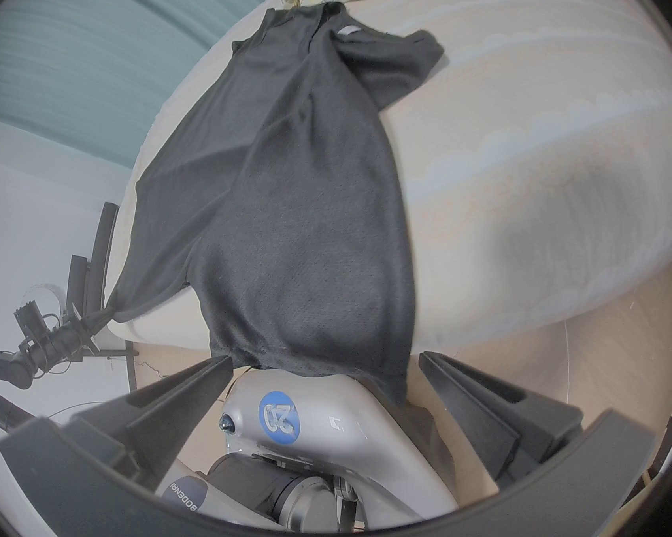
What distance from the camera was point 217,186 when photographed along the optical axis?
0.528ft

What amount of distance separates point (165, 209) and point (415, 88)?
324mm

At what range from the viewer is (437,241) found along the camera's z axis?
8.1cm

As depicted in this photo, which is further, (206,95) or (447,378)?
(206,95)

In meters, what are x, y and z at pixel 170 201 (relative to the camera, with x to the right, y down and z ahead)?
(-0.227, -0.091, 0.220)

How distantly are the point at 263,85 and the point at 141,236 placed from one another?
0.345m

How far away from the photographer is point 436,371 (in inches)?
2.99

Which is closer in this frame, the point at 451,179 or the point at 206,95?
the point at 451,179

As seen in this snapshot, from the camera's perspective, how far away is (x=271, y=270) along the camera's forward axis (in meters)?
0.114

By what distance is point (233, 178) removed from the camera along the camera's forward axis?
0.151 meters

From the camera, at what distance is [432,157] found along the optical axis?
84 millimetres

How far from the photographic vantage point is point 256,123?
0.152 meters

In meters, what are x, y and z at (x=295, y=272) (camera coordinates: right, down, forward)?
(-0.022, 0.002, 0.108)

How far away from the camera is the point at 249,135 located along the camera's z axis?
0.152 meters

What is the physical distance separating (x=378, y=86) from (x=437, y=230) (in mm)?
99

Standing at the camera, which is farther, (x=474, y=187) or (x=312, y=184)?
(x=312, y=184)

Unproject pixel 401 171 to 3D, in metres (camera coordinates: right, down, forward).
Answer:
(0.032, -0.046, 0.090)

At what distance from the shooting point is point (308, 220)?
0.354ft

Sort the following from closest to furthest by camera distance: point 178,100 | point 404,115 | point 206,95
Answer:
1. point 404,115
2. point 206,95
3. point 178,100

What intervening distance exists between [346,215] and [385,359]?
0.074 metres

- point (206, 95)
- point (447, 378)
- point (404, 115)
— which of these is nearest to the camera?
point (447, 378)

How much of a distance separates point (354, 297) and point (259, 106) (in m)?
0.201
